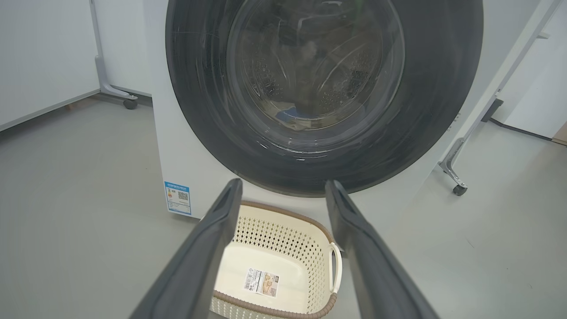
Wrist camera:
closer to camera: the spot at (91, 194) or the spot at (491, 64)?
Answer:
the spot at (491, 64)
closer to camera: the spot at (400, 14) or the spot at (247, 34)?
Answer:
the spot at (400, 14)
closer to camera: the spot at (356, 104) or the spot at (497, 291)?
Answer:
the spot at (356, 104)
What's the depth of the spot at (490, 21) in this frame?
Answer:
about 294mm
Estimate the real-world distance between the spot at (497, 291) and the spot at (356, 104).
Answer:
about 760mm
If you stretched a string from the spot at (91, 194) straight to the spot at (490, 21), how long would it be?
Answer:
about 996mm
